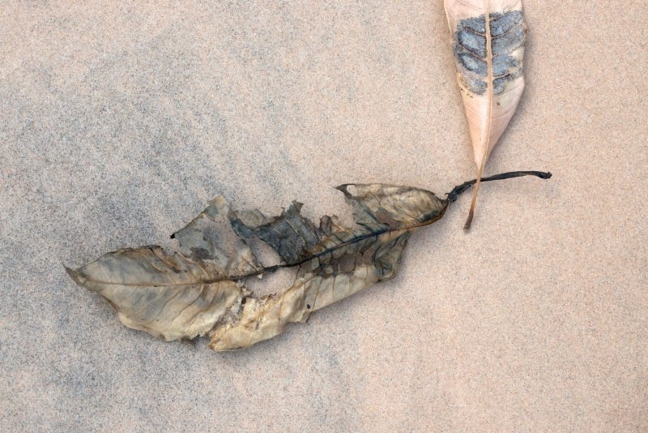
### For a two-finger grasp, how wide is the decayed leaf tissue located at <232, 259>?
(A) 1.2 cm
(B) 9.1 cm
(C) 2.3 cm
(D) 4.6 cm
(D) 4.6 cm

### How long is the leaf stem located at <496, 177>?
(A) 2.0 cm
(B) 14.4 cm
(C) 3.9 cm
(D) 7.5 cm
(C) 3.9 cm

### length the decayed leaf tissue located at <232, 259> please
(A) 32.4 cm
(B) 16.9 cm
(B) 16.9 cm

